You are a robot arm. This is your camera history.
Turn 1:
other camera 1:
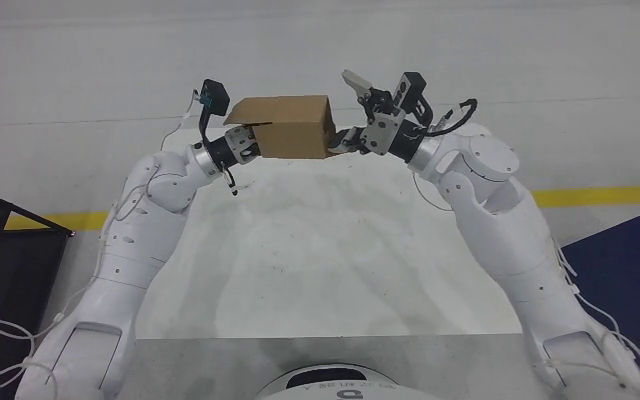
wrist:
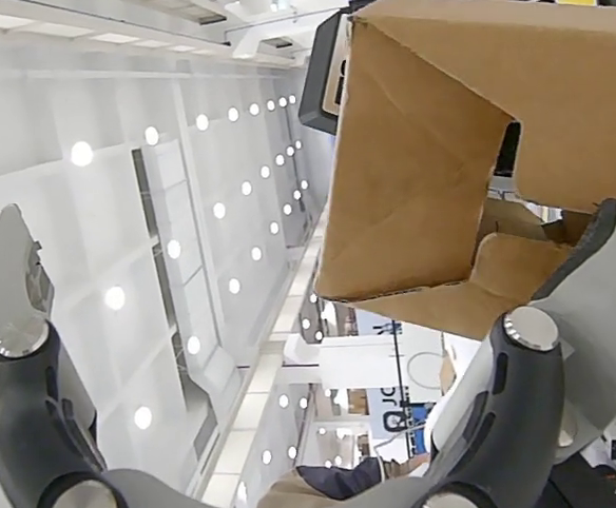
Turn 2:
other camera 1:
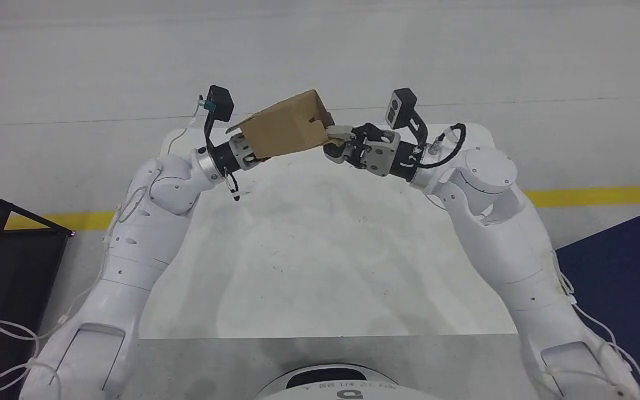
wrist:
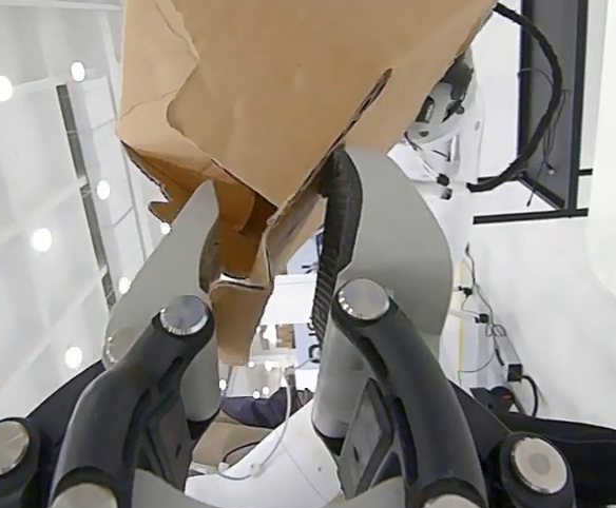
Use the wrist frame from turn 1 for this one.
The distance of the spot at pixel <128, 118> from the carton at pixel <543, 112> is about 17 ft.
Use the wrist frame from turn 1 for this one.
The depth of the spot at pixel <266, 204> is 22 ft.
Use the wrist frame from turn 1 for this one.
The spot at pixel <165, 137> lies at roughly 17 ft from the camera.
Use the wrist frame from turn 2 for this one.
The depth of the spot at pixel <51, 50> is 14 ft.
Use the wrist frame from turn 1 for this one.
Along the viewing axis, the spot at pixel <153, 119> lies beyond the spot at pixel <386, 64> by 17 ft.
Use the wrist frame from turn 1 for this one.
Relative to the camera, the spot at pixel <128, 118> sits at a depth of 16 ft.
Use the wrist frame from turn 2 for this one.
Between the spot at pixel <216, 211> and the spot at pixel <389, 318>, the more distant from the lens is the spot at pixel <216, 211>.
